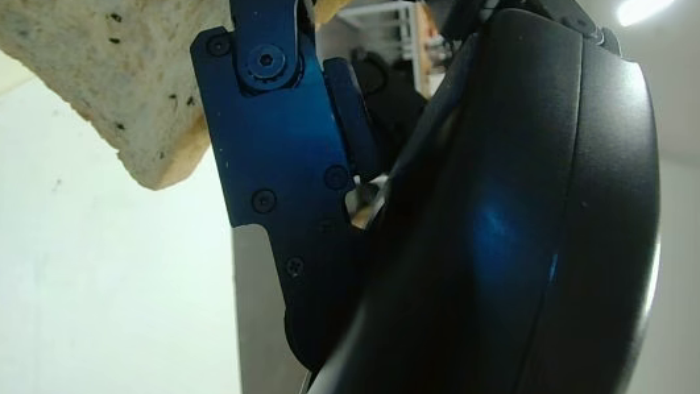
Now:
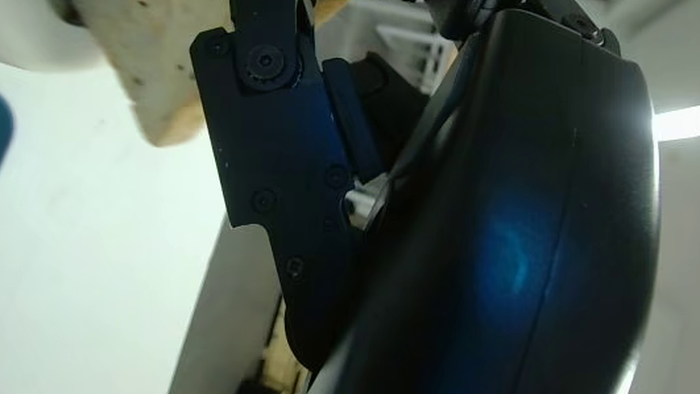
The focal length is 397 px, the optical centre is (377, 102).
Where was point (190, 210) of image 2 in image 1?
[191, 241]
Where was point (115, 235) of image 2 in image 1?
[119, 287]
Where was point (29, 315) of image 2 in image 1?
[60, 386]
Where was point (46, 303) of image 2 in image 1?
[73, 370]
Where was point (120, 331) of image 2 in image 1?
[164, 374]
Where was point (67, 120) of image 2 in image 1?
[19, 194]
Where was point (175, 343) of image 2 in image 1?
[228, 368]
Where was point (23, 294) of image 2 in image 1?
[44, 369]
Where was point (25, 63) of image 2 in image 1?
out of view
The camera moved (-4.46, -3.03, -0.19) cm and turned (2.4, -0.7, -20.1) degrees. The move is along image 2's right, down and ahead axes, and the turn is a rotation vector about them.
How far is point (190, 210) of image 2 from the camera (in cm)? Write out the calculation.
In image 1: (191, 241)
Lens distortion: small
With the camera's turn undone = (191, 241) rotated by (-2.4, 0.7, 20.1) degrees = (155, 186)
Parallax in x = 155 - 190 = -35 px
Pixels from centre = 155 - 377 = -222 px
Depth = (focal length * move right - pixels from centre * move ahead) / parallax = (397 * (-4.46) - (-222) * (-0.19)) / (-35) = (-1770.62 - 42.18) / (-35) = -1812.8 / (-35) = 51.8 cm
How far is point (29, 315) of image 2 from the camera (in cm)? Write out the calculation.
In image 1: (60, 386)
Lens distortion: too large to triangulate
Estimated depth ≈ 33.1 cm
